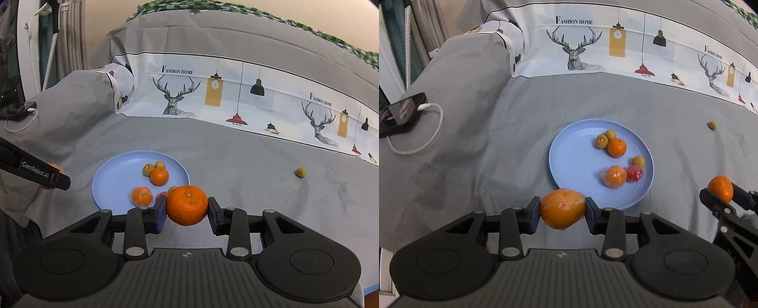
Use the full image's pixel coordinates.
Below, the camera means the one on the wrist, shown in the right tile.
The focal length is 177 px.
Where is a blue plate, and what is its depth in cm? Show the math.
Position in the image: (568, 164)
Endpoints: (553, 138), (651, 185)
Size in pixels = √((651 - 553)² + (185 - 138)²) = 109 px
Physical size ≈ 20.2 cm
Distance from the camera = focal length × physical size / size in pixels = 177 × 20.2 / 109 = 32.8 cm
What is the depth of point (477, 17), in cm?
46.1
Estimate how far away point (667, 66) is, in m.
0.537
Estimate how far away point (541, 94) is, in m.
0.461
